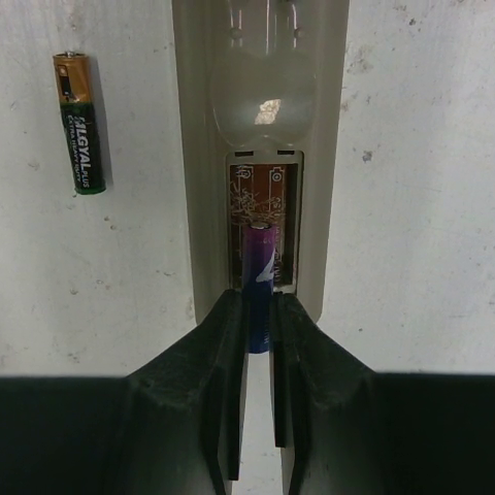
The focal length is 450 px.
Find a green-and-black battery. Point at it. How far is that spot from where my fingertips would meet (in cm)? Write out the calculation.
Where the fingertips would meet: pixel (257, 301), depth: about 14.9 cm
Green-and-black battery: pixel (71, 62), depth: about 12.8 cm
Ahead = object depth - fingertip depth = 12.8 - 14.9 = -2.1 cm
Right of the fingertips: about -5.3 cm
Down from the fingertips: about -7.1 cm
Total distance = sqrt(ahead^2 + right^2 + down^2) = sqrt((-2.1)^2 + (-5.3)^2 + (-7.1)^2) = 9.1 cm
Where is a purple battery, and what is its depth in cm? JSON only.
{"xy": [259, 232], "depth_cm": 13.3}
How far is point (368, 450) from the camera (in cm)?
3.9
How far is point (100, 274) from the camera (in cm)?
17.1
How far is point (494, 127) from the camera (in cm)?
16.4
